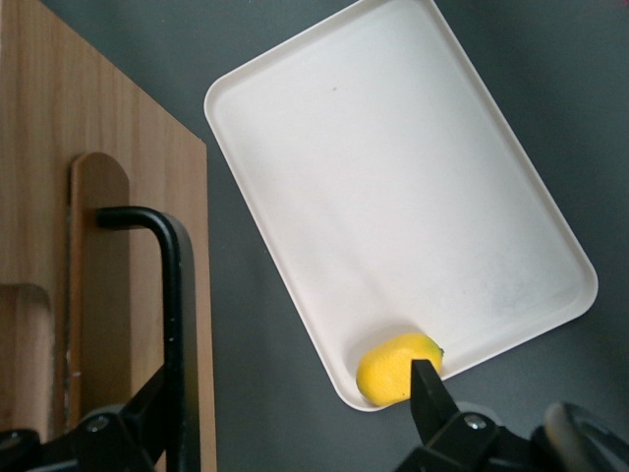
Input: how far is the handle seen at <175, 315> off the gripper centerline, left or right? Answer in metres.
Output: From here, 0.039 metres left.
